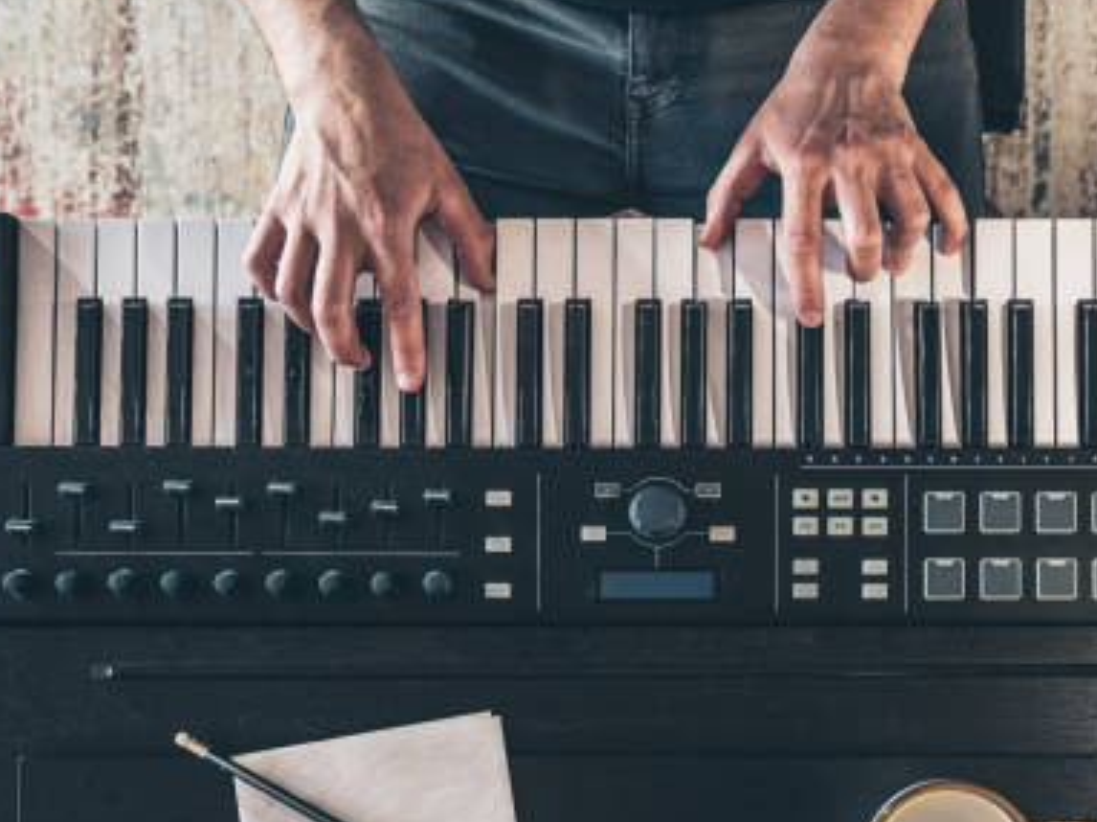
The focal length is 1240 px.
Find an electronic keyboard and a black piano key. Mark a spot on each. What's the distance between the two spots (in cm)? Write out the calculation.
Electronic keyboard: pixel (661, 435), depth ≈ 74.5 cm
Black piano key: pixel (87, 375), depth ≈ 74.6 cm
Difference in the image plane ≈ 34.7 cm
Depth difference = 74.6 - 74.5 = 0.1 cm
Straight-line distance = sqrt(difference in the image plane^2 + depth difference^2) = sqrt(34.7^2 + 0.1^2) = 34.7 cm
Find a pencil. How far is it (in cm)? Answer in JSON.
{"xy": [323, 817], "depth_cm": 70.9}
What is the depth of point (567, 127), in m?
0.918
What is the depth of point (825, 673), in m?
0.742
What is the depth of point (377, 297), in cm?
75.6
